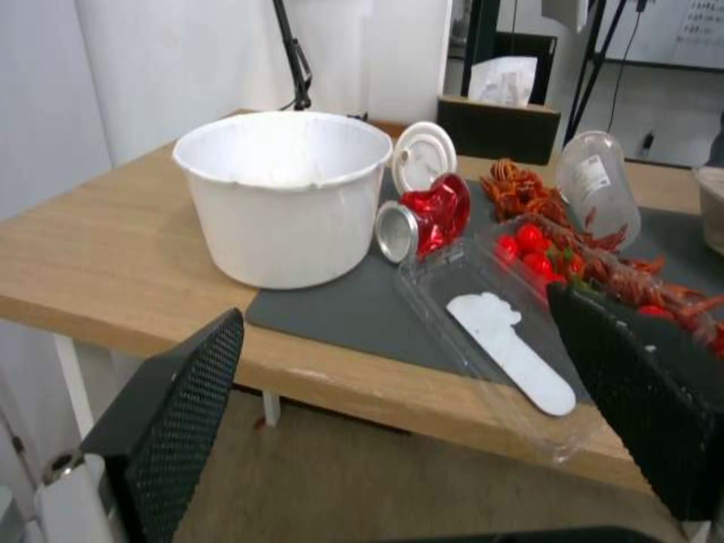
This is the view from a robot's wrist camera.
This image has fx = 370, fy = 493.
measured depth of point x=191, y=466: 0.088 metres
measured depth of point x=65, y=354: 0.497 metres
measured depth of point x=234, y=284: 0.379 metres
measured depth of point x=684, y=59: 2.148 metres
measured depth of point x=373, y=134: 0.449 metres
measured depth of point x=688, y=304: 0.328 metres
